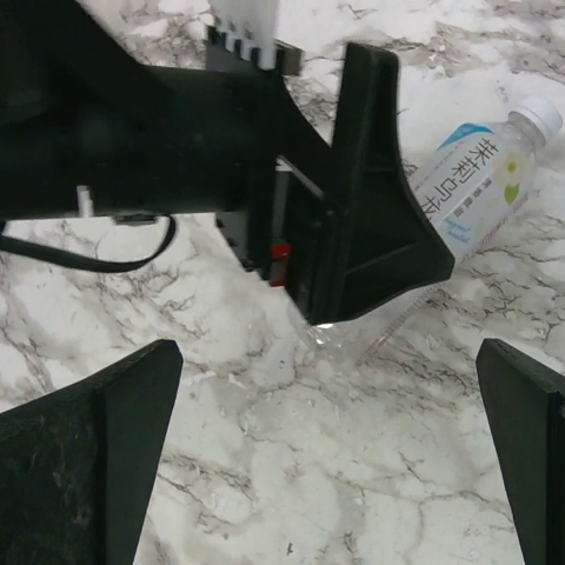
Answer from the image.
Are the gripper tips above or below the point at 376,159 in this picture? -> below
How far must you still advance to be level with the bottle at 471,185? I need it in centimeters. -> 15.4 cm
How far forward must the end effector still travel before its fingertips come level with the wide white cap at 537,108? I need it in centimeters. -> 19.8 cm
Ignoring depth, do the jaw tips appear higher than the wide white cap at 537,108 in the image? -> no
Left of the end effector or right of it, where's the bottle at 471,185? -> right
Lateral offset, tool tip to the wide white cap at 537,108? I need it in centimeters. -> right: 12.4 cm
